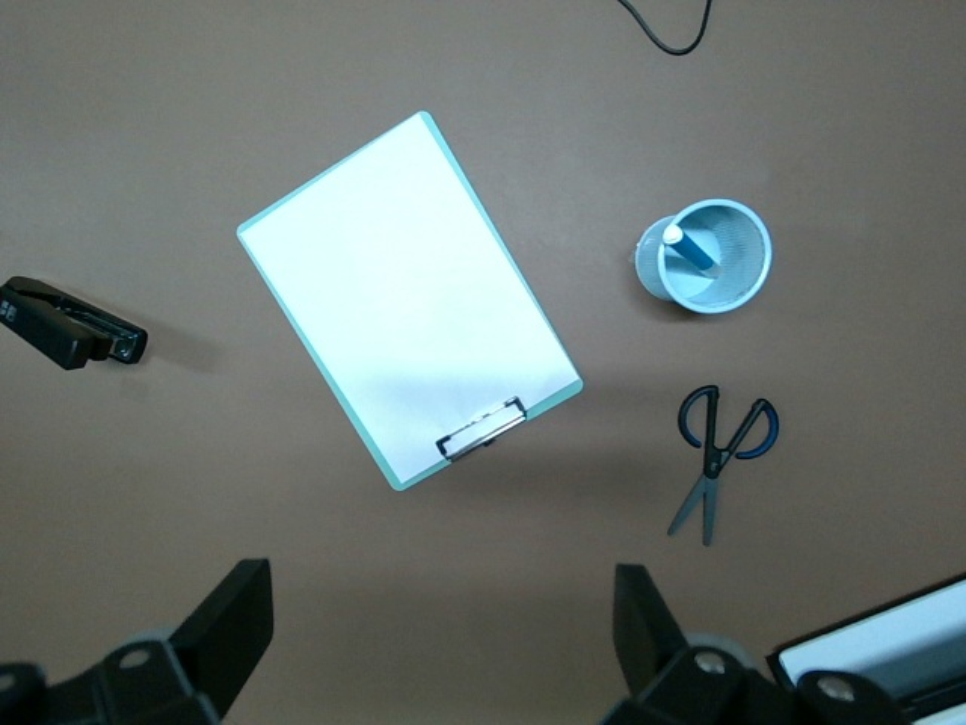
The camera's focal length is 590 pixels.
- To get the blue marker at (675,237) more centred, should the arm rotate the camera a bit left?
- No
- With only rightward moves allowed in the camera's view, which of the black stapler at (76,333) or the blue marker at (675,237) should be moved to close the gap between them?
- The black stapler
